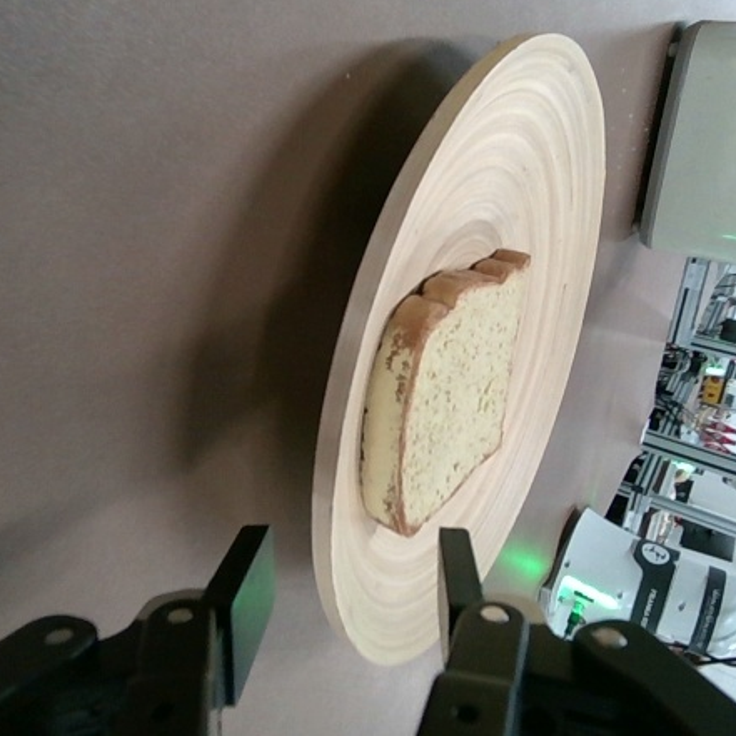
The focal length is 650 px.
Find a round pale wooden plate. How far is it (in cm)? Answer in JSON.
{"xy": [501, 169], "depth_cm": 30.8}
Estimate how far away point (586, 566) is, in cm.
89.2
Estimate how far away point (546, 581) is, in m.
0.901
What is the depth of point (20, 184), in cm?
13.9
